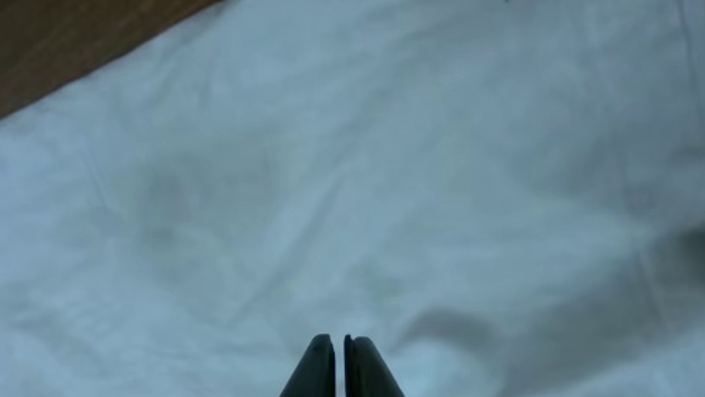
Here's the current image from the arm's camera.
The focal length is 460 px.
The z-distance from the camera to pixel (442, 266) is 17.3 cm.
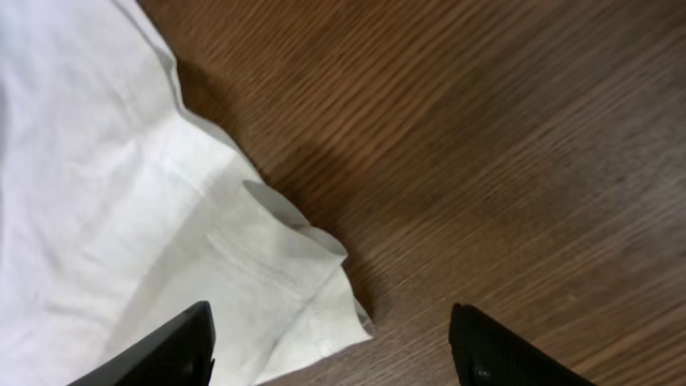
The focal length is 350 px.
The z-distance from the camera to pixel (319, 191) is 14.5 cm.
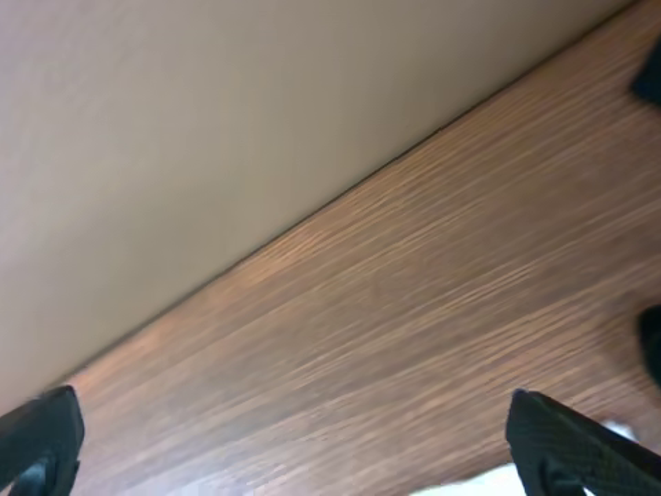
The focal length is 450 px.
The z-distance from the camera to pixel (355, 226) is 30.9 cm.
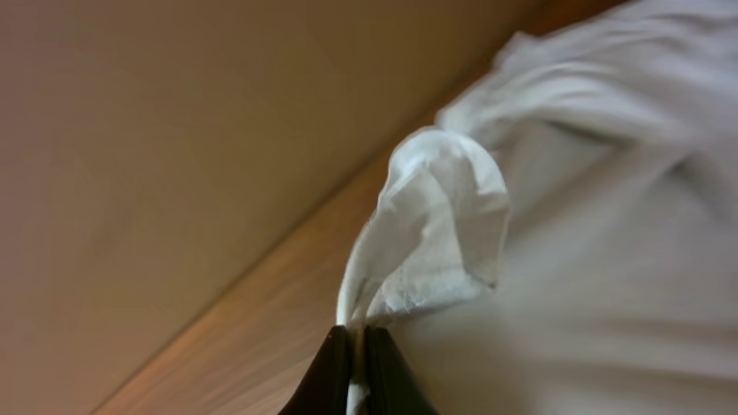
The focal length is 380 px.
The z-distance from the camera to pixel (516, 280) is 20.8 cm.
